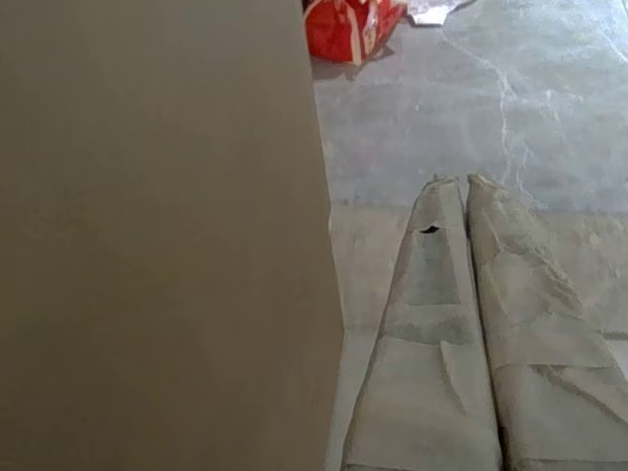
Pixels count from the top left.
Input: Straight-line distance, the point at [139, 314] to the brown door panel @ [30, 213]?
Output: 9.7 centimetres
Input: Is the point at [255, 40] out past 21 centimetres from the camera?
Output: yes
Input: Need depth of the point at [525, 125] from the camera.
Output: 122.1 centimetres
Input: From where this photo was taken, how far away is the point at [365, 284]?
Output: 99.9 centimetres
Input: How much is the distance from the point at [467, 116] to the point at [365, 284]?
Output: 46.0 centimetres
